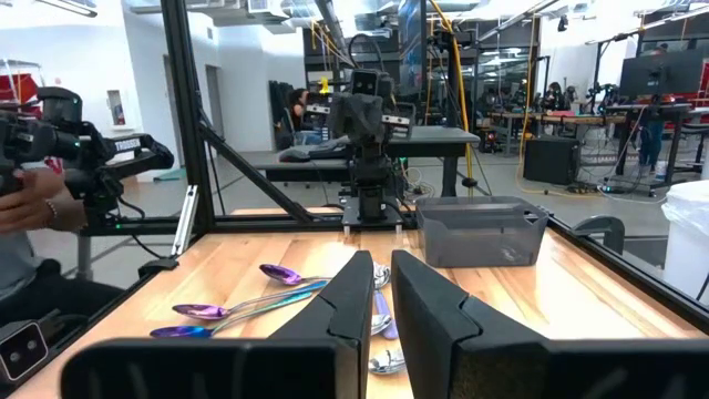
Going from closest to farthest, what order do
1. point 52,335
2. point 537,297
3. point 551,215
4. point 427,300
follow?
point 427,300 → point 52,335 → point 537,297 → point 551,215

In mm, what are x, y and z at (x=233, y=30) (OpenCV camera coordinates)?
(-1684, -2417, 5072)

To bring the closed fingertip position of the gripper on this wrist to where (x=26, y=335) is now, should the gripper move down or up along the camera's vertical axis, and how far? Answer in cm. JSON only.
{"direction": "down", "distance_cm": 11.6}

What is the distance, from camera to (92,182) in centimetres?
76.8

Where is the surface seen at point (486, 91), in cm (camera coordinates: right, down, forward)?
(195.0, -159.1, 519.9)

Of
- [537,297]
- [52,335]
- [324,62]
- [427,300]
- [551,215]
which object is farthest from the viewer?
[324,62]

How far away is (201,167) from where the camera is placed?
0.735 metres

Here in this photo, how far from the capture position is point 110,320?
46.2 centimetres

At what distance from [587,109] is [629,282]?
5.112 metres

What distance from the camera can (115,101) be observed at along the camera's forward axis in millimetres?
4026

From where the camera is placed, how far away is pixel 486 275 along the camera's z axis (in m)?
0.547

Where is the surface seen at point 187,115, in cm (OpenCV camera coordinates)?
(-32.4, -16.8, 70.7)

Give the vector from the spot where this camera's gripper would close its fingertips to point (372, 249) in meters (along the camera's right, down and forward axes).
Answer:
(0.027, 0.070, 0.548)

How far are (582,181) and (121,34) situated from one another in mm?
5511

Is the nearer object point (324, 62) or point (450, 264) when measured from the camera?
point (450, 264)

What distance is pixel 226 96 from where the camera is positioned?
5.307 metres

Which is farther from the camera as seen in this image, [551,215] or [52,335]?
[551,215]

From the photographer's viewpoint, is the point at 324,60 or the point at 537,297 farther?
the point at 324,60

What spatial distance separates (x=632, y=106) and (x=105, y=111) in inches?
227.98

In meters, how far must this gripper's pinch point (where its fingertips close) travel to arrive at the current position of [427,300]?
0.034

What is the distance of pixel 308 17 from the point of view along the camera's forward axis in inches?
194.18

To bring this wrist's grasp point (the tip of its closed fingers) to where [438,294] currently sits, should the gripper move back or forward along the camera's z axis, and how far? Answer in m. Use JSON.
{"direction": "back", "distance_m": 0.033}

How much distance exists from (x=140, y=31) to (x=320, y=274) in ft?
16.044

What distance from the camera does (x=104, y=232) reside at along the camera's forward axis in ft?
2.556

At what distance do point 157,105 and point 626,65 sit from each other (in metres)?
5.418

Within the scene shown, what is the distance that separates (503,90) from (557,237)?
5.112 meters

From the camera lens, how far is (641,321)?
16.56 inches
